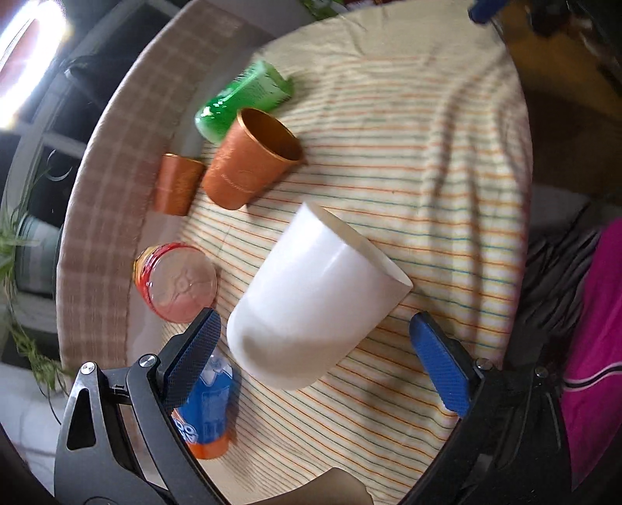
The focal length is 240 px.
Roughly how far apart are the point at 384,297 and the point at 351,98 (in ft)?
0.635

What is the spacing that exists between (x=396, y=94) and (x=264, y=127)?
0.130 m

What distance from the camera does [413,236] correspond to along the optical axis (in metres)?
0.148

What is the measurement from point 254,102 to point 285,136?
7.1 centimetres

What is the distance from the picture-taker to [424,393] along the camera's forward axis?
11.8 centimetres

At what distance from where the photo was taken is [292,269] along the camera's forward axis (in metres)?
0.103

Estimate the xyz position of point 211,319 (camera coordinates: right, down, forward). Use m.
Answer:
(-0.046, 0.034, 0.101)

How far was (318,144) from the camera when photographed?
0.683 ft

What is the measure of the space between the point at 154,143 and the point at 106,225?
144 millimetres

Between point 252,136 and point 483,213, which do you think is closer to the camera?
point 483,213

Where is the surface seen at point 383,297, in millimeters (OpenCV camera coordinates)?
(31, 22, 98)

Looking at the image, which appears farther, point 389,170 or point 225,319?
point 225,319

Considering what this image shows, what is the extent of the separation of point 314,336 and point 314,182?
0.139 meters

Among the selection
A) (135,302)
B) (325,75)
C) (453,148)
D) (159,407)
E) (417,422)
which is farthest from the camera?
(135,302)

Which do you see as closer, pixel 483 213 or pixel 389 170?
pixel 483 213

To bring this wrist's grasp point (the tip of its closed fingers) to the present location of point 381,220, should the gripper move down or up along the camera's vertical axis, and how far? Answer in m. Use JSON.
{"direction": "up", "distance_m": 0.053}

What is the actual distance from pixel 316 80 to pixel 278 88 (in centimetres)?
4.6

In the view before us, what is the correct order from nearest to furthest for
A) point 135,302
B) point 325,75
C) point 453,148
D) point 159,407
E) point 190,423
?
point 159,407 → point 453,148 → point 190,423 → point 325,75 → point 135,302

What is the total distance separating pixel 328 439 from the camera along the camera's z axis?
145 mm

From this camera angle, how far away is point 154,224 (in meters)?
0.312

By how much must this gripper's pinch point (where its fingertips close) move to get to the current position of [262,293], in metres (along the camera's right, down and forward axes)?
(-0.024, -0.012, -0.018)

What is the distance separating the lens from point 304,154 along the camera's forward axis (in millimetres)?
216

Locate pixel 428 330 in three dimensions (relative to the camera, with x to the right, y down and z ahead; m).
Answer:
(0.051, 0.036, 0.090)

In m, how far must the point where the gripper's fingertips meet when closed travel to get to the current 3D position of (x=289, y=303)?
0.031

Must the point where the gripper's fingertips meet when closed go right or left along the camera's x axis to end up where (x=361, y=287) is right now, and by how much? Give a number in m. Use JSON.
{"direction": "right", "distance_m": 0.020}

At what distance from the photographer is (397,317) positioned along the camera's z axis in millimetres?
143

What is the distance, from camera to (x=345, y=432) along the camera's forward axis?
139 millimetres
